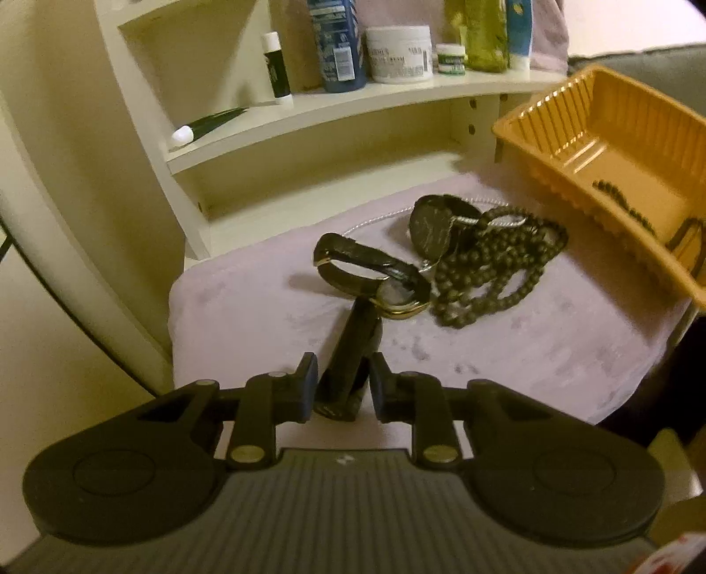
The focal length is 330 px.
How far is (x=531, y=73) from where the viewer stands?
302mm

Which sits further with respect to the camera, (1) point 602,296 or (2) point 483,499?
(1) point 602,296

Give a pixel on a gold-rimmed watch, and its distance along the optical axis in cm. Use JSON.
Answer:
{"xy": [388, 287], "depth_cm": 20.7}

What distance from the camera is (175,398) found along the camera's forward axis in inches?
3.09

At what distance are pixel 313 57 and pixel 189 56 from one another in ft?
0.399

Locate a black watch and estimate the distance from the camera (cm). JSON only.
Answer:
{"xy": [430, 230], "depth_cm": 22.4}

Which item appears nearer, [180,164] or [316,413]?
[316,413]

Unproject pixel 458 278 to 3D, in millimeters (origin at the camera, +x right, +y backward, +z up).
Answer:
(73, -205, 2)

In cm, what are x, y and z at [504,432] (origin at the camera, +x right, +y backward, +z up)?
(3.6, -6.2, -3.4)

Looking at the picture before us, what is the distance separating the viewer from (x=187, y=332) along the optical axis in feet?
0.715

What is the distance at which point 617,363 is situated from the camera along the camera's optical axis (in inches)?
5.94

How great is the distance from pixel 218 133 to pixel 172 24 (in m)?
0.135

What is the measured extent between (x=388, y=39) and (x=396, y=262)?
210mm

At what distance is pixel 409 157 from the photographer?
0.363m

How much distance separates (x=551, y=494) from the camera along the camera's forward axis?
41mm

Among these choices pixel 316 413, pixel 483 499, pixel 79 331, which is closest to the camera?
pixel 483 499

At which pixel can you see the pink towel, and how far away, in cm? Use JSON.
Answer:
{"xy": [247, 318], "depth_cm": 22.1}

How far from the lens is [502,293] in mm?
205

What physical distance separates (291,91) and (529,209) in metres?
0.257

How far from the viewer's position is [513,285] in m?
0.208

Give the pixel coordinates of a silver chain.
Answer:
[388, 215]
